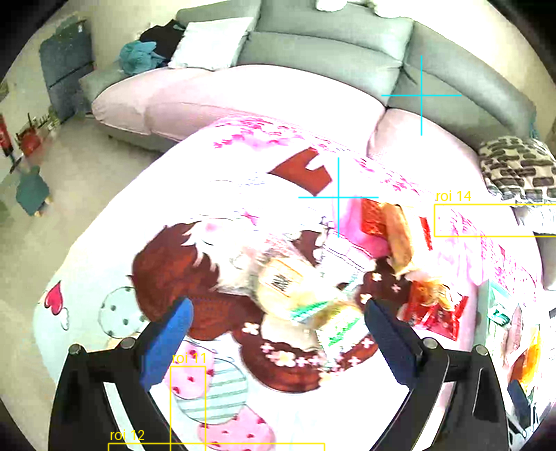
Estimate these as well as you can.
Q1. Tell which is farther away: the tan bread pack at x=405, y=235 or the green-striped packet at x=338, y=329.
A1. tan bread pack

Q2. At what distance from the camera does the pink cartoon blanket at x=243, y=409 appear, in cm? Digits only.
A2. 14.7

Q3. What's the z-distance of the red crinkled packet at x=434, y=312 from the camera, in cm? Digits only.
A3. 17.3

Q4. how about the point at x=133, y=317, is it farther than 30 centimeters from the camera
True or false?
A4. false

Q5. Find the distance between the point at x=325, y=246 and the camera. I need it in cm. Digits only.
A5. 24.5

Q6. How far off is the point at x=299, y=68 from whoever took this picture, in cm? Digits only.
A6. 72.2

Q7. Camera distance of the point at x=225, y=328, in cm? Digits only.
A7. 18.9

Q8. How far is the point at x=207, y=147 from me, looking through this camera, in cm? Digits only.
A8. 32.4

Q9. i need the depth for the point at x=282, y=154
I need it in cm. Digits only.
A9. 32.7

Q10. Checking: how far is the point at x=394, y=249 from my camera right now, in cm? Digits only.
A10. 23.8

